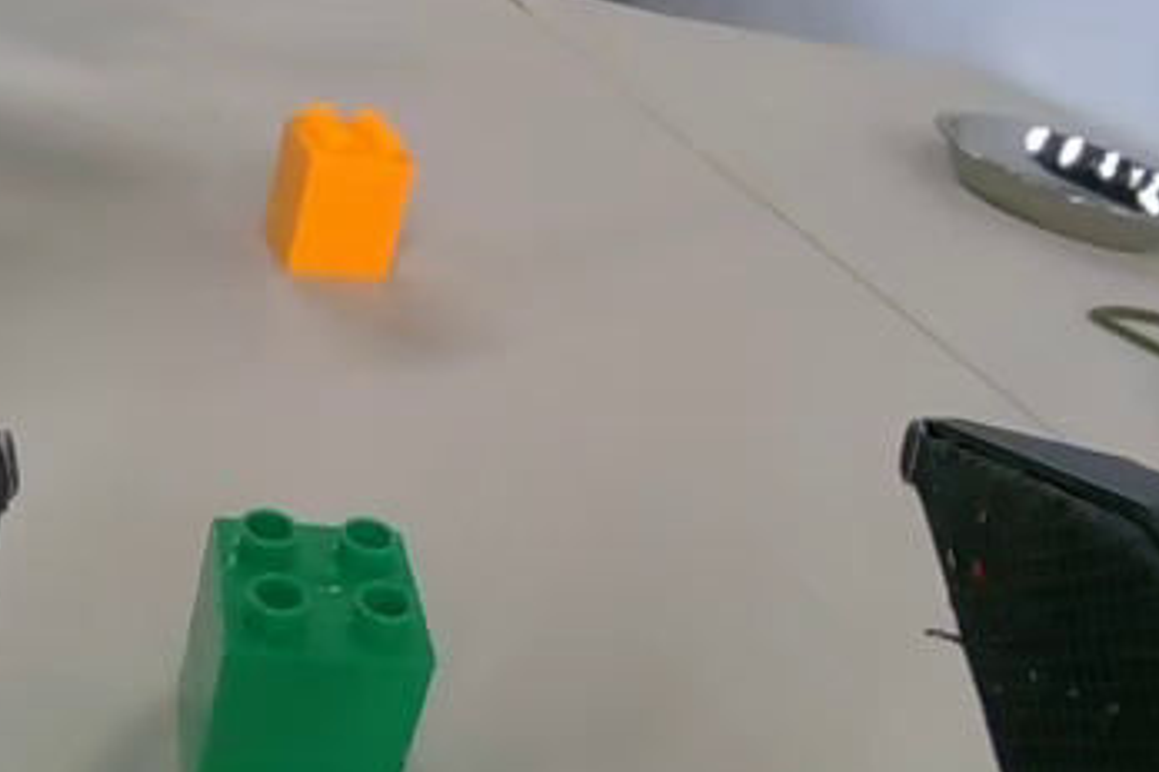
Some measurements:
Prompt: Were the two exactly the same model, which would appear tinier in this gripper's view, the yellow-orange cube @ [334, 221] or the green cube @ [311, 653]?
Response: the yellow-orange cube

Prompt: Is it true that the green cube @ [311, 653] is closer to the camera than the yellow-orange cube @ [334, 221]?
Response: yes

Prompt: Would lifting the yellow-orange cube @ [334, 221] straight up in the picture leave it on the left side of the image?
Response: yes

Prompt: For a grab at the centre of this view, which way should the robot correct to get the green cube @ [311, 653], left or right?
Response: left

